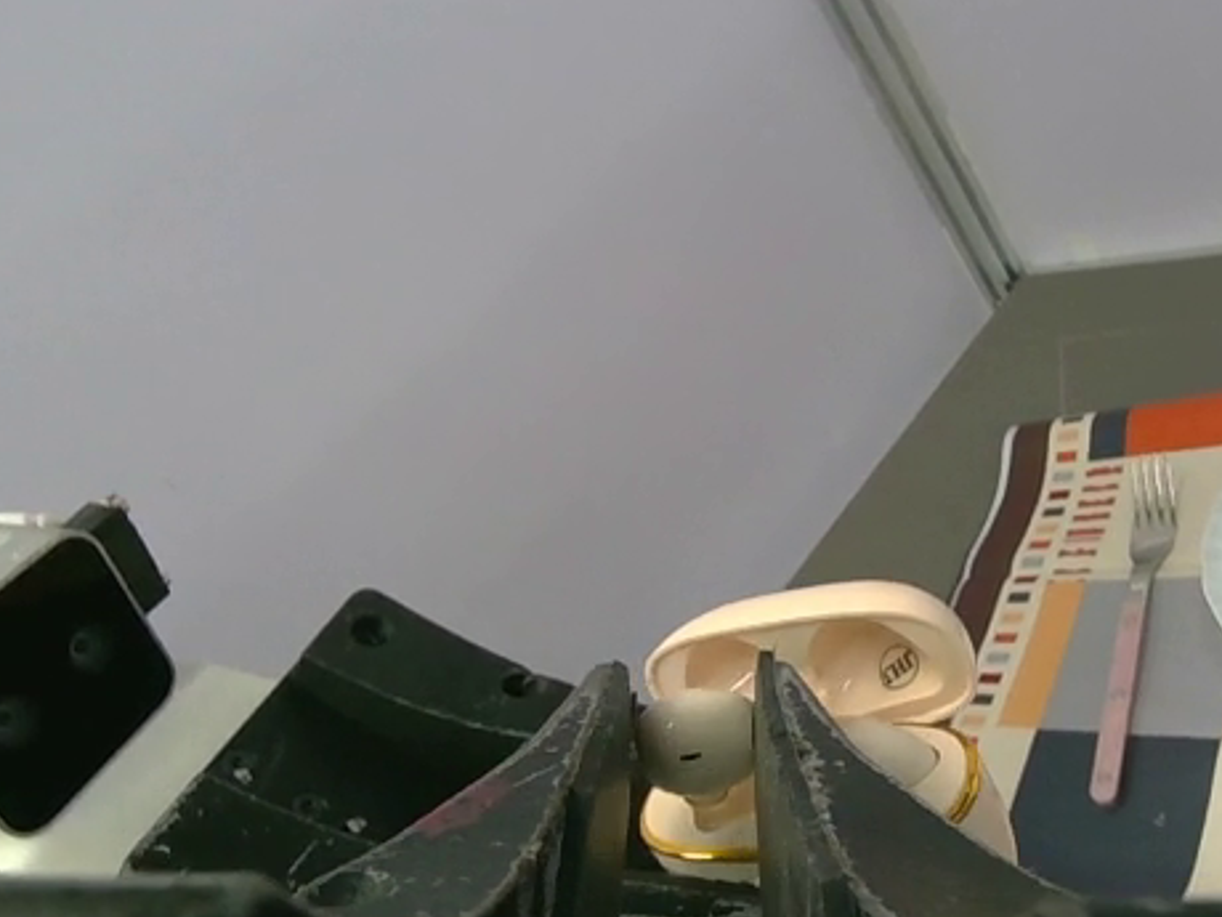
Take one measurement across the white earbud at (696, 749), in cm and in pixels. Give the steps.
Physical size ≈ 1.5 cm
Endpoints: (696, 692), (696, 804)
Size in the image = 804 - 692 = 112 px
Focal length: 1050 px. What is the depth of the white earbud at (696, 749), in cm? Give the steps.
Depth = focal length × physical size / size in the image = 1050 × 1.5 / 112 = 14.1 cm
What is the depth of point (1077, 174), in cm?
79.0
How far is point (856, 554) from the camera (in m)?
0.728
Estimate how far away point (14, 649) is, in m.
0.172
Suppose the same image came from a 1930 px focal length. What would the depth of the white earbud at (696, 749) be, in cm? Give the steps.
Depth = focal length × physical size / size in the image = 1930 × 1.5 / 112 = 25.8 cm
